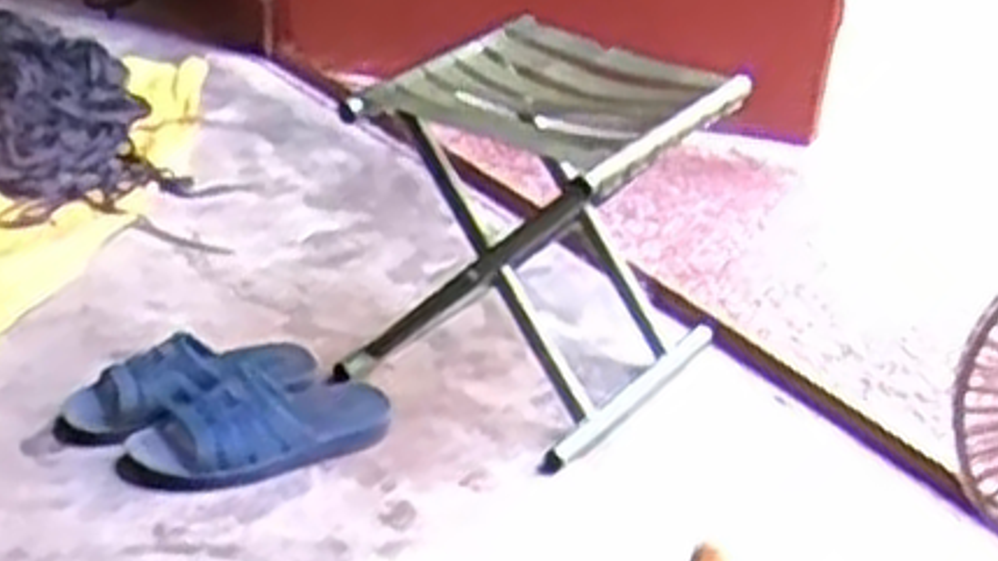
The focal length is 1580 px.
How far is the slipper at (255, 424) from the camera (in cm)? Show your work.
Edges: (116, 463), (386, 396)
Actual span across the line of sight ≈ 25.7 cm
Span in pixels = √((386 - 116)² + (463 - 396)²) = 278 px
Depth = focal length × actual span / span in pixels = 1580 × 25.7 / 278 = 146.1 cm
